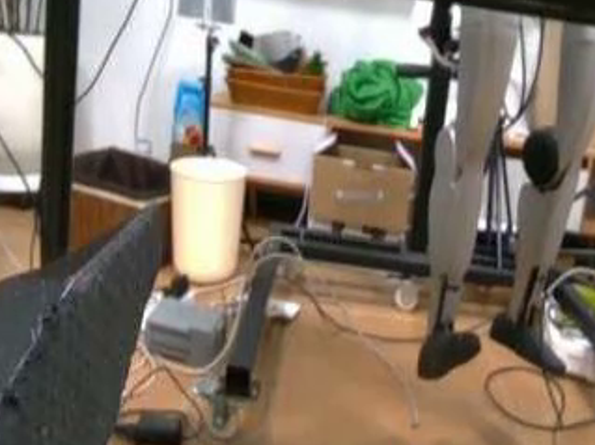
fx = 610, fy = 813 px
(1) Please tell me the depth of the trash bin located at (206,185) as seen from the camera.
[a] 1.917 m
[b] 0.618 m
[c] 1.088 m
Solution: [a]
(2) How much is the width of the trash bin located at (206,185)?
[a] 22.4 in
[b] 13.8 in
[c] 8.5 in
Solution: [c]
